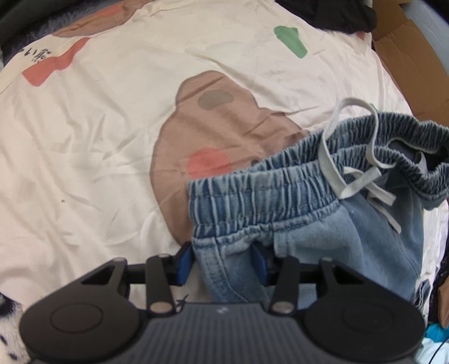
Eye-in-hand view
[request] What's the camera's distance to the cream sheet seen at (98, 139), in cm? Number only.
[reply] 13
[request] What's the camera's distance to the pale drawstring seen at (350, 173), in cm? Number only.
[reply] 14
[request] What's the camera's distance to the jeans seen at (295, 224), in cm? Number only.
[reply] 12
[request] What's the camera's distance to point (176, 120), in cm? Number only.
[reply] 15
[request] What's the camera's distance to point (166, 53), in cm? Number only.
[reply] 16
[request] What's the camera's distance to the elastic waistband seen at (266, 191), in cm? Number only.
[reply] 12
